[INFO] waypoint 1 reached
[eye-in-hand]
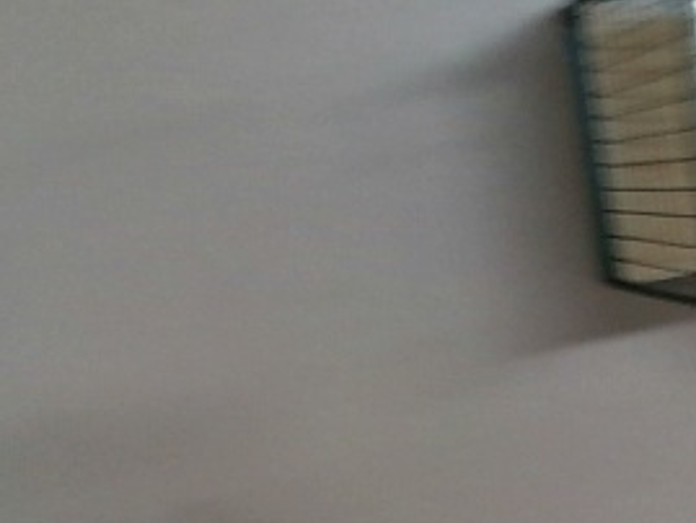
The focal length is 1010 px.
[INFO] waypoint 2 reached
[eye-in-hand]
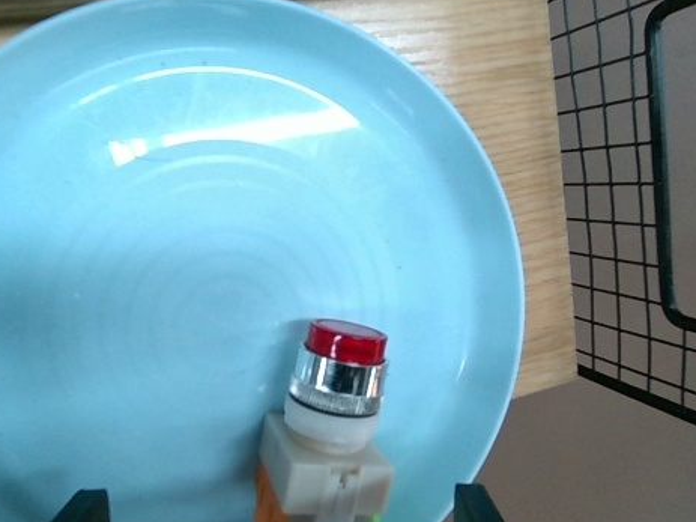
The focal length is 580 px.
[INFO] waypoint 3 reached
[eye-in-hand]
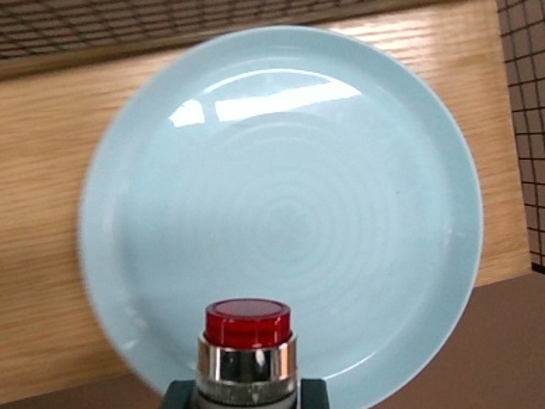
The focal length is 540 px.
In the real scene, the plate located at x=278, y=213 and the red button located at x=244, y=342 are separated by 12 cm, point to point.
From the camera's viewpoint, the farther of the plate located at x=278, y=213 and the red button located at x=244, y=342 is the plate.
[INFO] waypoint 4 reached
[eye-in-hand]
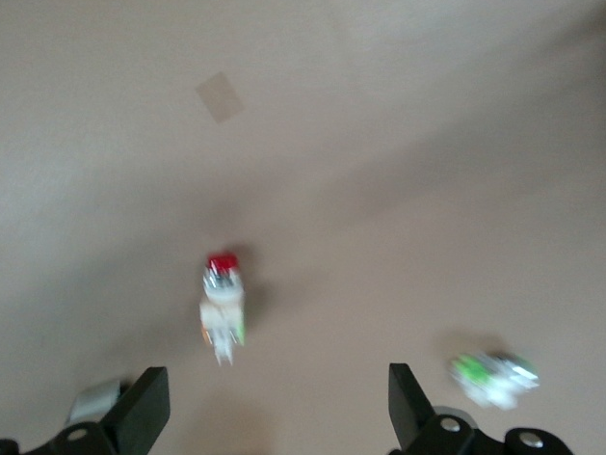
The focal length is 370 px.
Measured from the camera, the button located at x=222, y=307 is 29 cm away.
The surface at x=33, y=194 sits 28 cm from the camera.
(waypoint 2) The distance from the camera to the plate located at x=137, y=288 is 17 cm.
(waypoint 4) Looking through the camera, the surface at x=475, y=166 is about 30 cm away.
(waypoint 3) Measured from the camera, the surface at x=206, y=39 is 25 cm away.
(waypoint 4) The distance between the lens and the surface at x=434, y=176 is 30 cm.
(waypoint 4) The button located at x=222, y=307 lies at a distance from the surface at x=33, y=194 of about 16 cm.
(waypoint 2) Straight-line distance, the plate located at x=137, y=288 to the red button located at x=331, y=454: 7 cm.
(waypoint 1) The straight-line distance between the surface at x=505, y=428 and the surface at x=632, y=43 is 23 cm.
